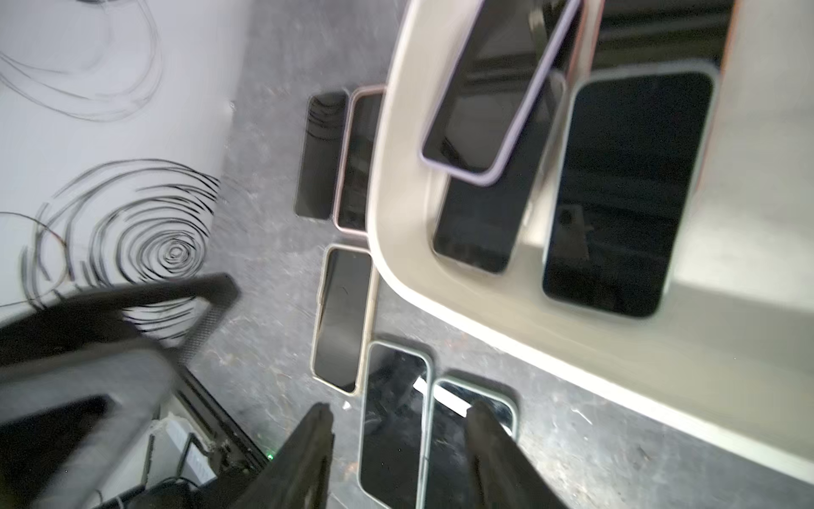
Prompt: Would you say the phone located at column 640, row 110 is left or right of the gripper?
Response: Right

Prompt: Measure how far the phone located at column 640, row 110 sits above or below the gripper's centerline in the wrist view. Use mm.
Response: Up: 83 mm

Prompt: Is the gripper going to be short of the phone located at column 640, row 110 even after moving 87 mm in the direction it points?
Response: Yes

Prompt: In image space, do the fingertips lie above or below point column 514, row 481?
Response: Above

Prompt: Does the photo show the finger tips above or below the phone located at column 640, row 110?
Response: Below

